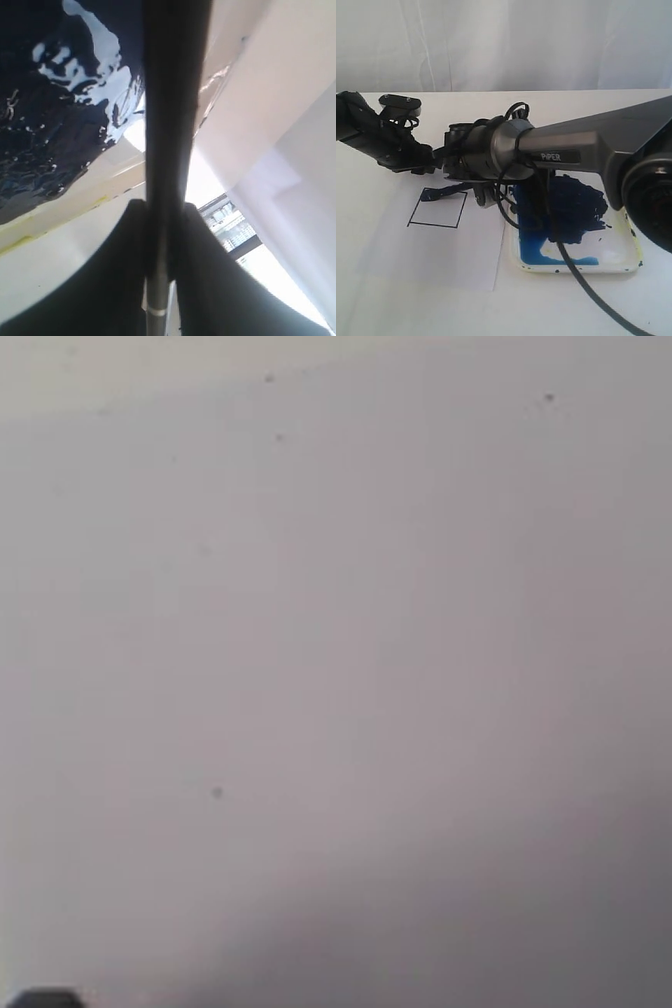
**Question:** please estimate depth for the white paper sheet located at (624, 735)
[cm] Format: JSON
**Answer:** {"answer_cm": 13.8}

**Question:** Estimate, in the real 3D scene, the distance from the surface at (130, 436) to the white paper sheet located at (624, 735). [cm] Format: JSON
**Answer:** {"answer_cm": 5.4}

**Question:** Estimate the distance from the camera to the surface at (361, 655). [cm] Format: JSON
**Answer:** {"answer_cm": 13.9}

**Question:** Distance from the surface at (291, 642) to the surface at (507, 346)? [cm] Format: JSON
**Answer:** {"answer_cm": 3.7}

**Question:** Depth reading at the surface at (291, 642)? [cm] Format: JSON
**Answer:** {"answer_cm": 13.9}

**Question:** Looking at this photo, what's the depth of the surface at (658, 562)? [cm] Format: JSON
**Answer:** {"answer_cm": 14.2}

